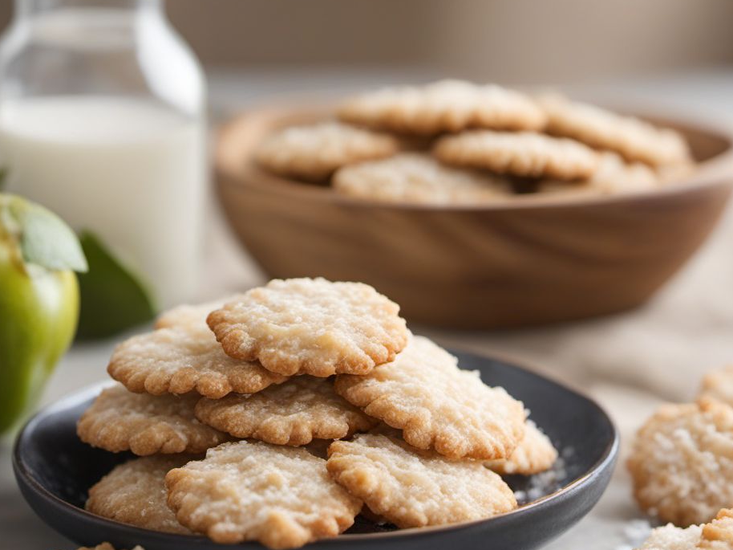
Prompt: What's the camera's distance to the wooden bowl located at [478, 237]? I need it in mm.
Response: Somewhere near 752 mm.

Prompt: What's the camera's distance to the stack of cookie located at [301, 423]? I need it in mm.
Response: Somewhere near 536 mm.

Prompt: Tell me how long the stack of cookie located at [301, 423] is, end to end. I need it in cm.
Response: 13.1 cm, roughly.

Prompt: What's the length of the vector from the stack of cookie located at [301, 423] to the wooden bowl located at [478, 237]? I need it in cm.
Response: Just about 23.1 cm.

